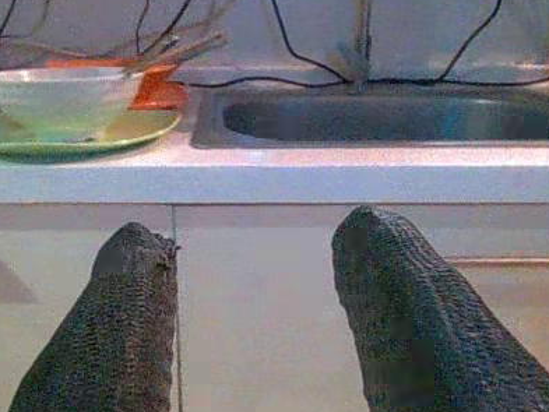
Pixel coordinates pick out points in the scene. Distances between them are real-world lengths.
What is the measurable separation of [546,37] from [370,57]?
0.291 m

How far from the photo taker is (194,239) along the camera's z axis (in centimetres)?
50.7

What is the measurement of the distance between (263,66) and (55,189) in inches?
21.94

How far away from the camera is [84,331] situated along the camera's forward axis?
68 mm

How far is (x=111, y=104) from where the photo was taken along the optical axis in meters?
0.512

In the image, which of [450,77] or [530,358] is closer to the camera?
[530,358]

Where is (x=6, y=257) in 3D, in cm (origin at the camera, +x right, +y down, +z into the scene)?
(-24.9, 4.9, 50.1)

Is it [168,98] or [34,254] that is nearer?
[34,254]

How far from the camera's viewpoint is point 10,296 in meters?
0.517

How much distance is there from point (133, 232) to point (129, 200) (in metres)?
0.401

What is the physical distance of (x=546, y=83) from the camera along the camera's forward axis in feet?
3.228

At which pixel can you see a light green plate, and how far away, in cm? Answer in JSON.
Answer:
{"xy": [62, 148], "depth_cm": 47.6}

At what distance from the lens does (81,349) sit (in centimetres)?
6.5

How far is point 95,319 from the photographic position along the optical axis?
70mm

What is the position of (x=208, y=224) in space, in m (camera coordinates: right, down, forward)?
(-0.059, 0.017, 0.502)

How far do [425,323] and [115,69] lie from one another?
0.588 meters

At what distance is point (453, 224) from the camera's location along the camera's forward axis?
0.516 m

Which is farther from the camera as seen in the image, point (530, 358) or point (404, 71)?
point (404, 71)

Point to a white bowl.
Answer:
(62, 98)
